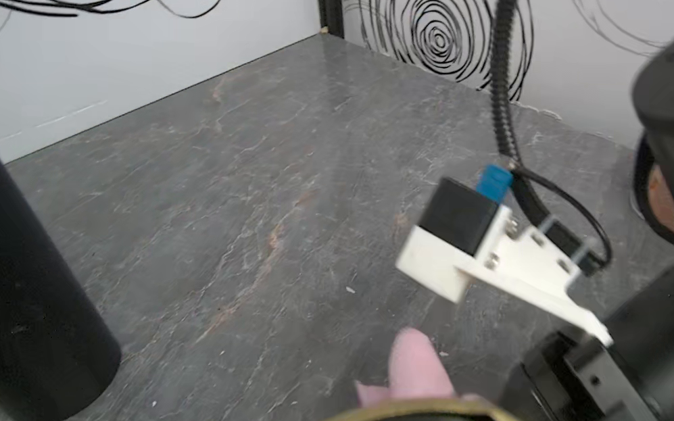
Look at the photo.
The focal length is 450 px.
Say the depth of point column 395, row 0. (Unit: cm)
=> 69.1 centimetres
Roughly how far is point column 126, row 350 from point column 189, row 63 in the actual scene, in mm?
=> 423 millimetres
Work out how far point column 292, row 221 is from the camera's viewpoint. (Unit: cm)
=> 43.3 centimetres
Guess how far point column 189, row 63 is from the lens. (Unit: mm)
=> 668 millimetres
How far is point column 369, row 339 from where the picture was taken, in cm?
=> 33.5 centimetres
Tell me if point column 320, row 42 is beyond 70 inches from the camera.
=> No
